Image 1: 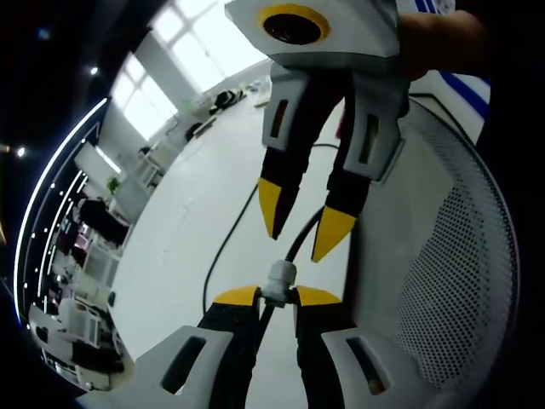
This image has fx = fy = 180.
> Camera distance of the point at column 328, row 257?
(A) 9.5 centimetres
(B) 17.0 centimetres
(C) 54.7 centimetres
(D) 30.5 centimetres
(D)
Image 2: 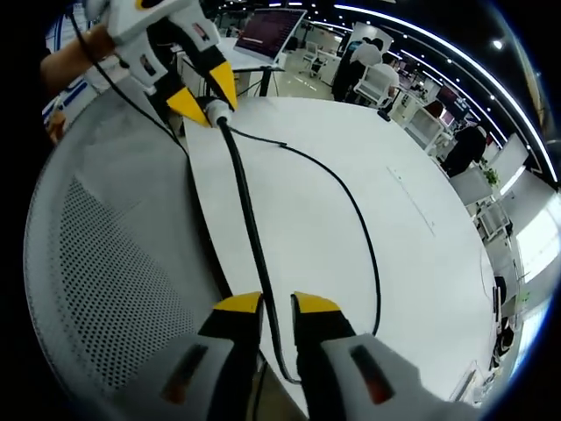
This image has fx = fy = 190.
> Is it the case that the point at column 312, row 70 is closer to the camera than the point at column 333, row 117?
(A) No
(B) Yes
(A)
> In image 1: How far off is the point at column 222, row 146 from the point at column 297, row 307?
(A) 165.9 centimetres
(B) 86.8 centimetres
(B)
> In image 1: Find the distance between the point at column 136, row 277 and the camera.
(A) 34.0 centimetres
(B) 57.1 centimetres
(B)
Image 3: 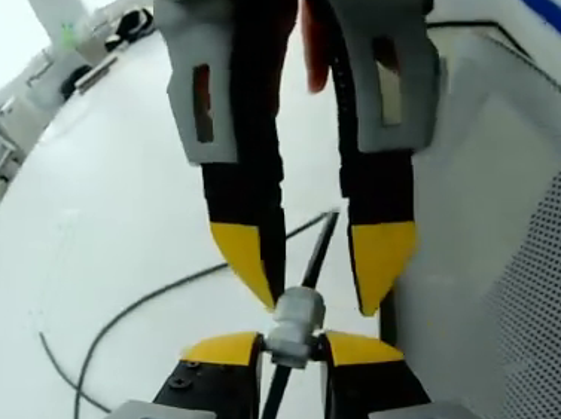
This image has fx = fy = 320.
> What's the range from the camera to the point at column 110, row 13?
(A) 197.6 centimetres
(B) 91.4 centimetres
(A)
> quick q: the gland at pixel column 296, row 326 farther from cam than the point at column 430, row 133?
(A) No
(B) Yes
(B)
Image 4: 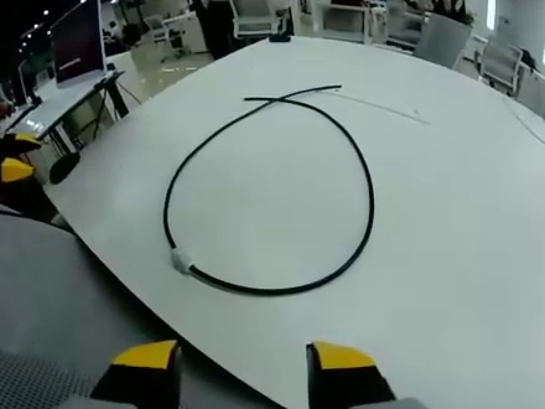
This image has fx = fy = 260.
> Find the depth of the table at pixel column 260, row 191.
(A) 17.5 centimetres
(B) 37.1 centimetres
(B)
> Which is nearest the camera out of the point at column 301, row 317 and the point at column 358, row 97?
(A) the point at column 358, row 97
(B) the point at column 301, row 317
(B)
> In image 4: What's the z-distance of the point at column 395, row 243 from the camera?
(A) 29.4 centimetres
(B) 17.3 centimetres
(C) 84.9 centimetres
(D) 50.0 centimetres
(A)
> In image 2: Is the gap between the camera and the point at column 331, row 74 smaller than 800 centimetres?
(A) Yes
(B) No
(A)
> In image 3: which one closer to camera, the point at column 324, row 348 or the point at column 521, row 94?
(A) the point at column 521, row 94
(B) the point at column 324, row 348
(B)
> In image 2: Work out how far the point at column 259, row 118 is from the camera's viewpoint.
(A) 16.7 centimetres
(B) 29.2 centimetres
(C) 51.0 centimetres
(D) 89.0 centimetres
(C)
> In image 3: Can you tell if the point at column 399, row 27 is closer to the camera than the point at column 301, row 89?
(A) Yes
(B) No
(A)
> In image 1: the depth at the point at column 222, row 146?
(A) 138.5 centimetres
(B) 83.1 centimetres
(B)
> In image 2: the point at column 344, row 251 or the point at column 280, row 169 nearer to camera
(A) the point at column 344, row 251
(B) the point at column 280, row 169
(A)
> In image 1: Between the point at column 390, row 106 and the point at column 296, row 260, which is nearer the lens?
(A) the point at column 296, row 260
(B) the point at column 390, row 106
(B)
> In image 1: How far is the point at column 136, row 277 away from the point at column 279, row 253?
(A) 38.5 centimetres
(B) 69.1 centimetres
(B)
